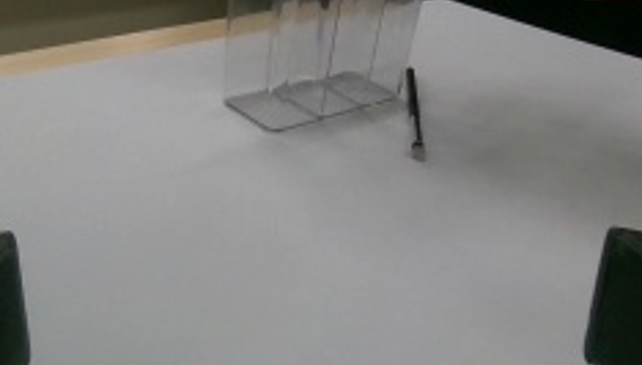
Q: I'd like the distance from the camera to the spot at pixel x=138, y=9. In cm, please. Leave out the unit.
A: 164.9
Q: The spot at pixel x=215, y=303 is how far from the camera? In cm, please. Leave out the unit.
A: 24.4
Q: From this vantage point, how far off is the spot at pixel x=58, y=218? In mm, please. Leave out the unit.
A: 277
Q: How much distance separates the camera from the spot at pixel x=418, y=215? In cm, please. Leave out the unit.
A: 32.6
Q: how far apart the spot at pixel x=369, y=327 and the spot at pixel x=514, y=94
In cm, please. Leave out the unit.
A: 31.2
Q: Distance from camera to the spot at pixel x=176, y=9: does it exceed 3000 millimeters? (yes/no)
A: No
